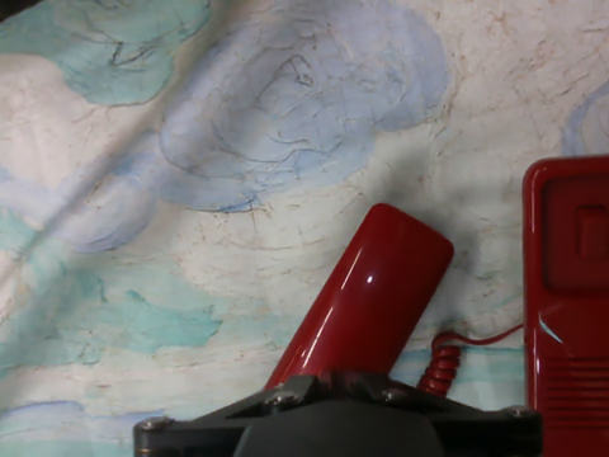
Estimate the camera's range to pixel (241, 260). -> about 30.7 centimeters
Distance of pixel (27, 41) from the lens? -> about 29.7 centimeters
Is pixel (291, 211) nearer to the camera than pixel (532, 395), or the other way round? -> pixel (532, 395)
how far pixel (532, 395) from pixel (291, 211) -> about 14.7 centimeters
